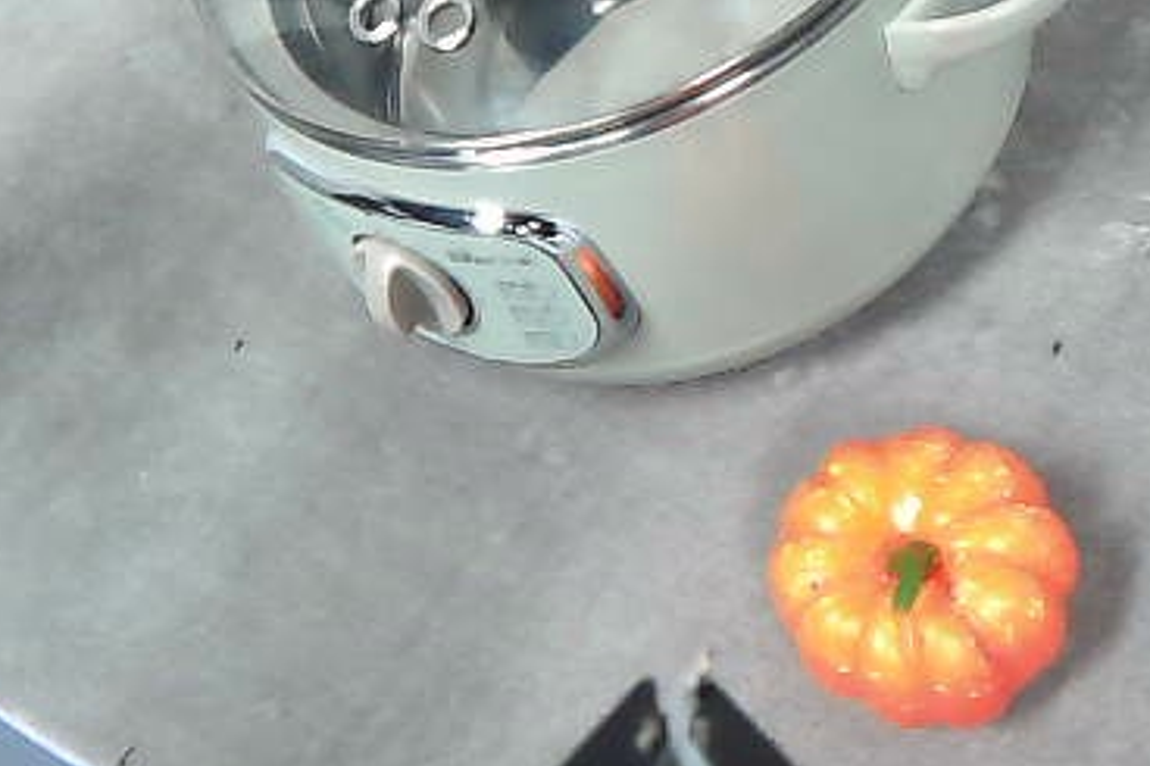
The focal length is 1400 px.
gripper aperture needed for the pumpkin near [923, 570]? Roughly is fine. Around 8 cm, I'd say.
Which is closer: the pumpkin near [923, 570], the pot near [626, 10]? Looks like the pumpkin.
